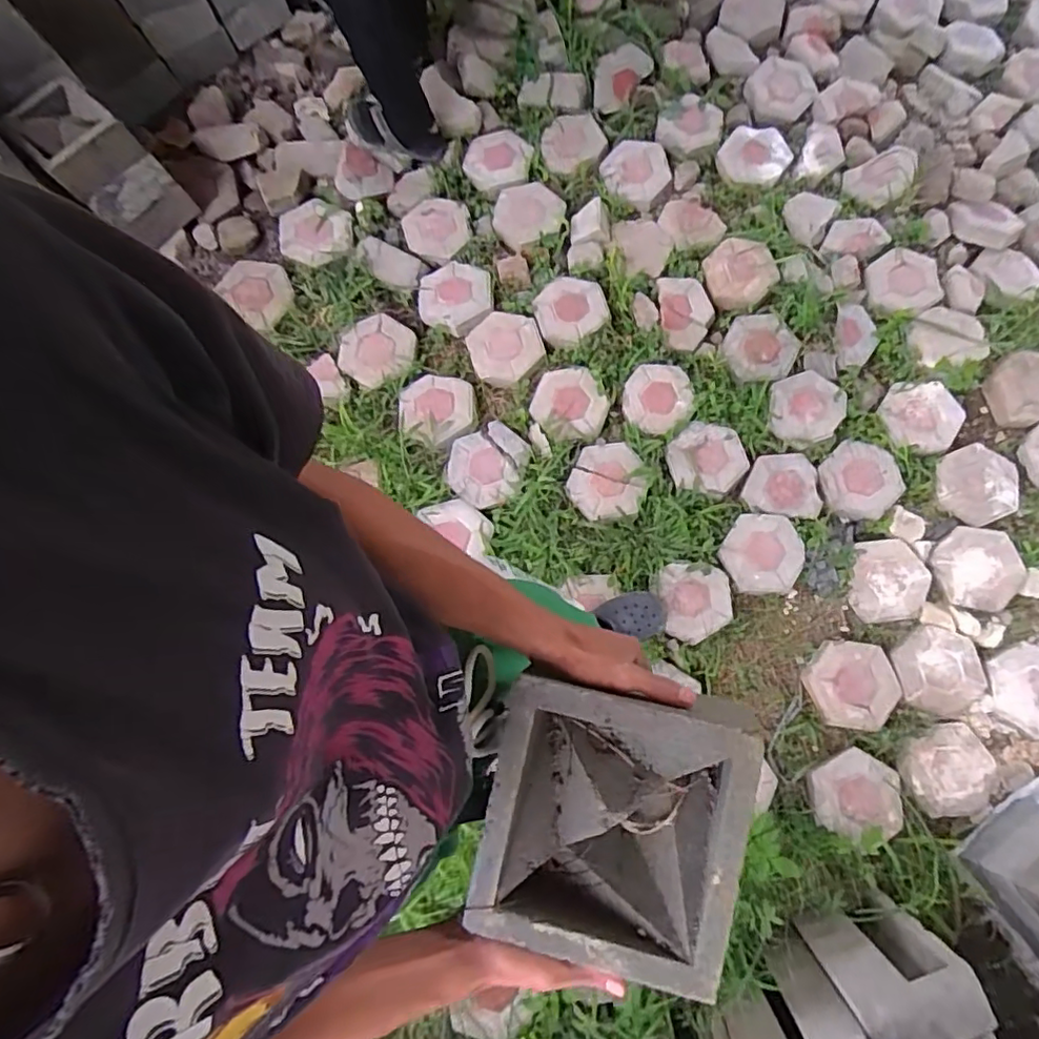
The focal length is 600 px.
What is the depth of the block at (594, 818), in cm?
47.0
